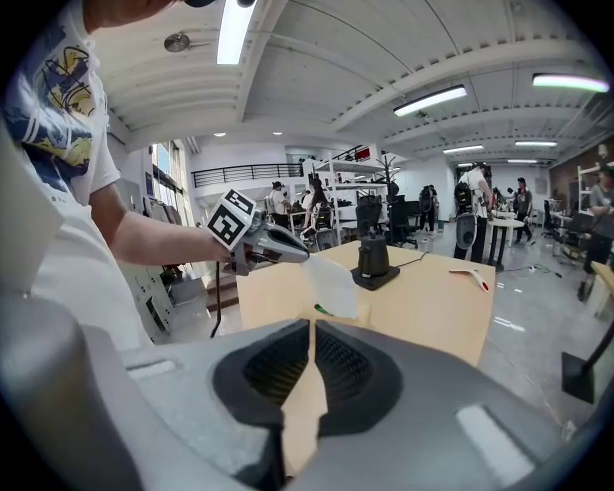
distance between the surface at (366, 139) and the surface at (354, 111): 1.26 m
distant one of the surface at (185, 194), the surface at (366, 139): the surface at (185, 194)
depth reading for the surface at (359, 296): 0.52 m
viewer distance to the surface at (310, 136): 2.72 m
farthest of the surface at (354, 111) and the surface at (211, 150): the surface at (211, 150)
